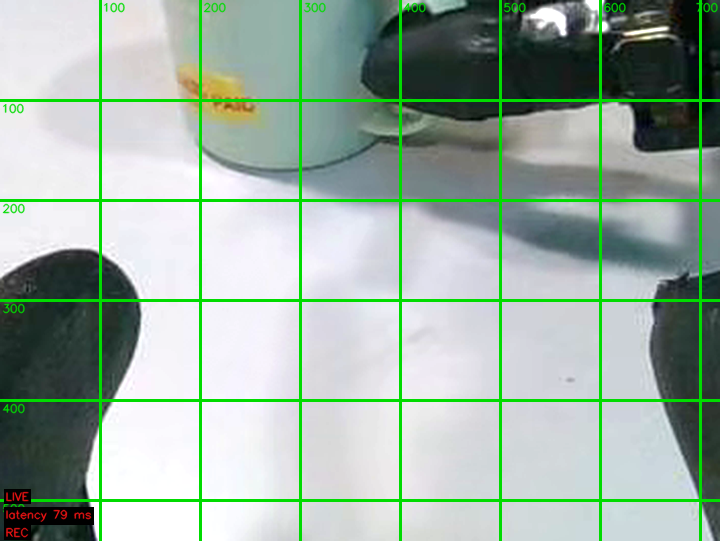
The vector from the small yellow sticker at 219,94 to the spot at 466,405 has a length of 0.128 meters.
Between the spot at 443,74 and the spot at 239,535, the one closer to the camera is the spot at 239,535.
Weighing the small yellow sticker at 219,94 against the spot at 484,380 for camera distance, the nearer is the spot at 484,380.
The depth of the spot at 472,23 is 0.225 meters.
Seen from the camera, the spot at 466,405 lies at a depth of 0.206 meters.
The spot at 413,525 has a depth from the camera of 0.184 meters.
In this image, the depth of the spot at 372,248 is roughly 0.248 meters.
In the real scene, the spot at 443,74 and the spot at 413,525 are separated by 0.121 meters, point to point.
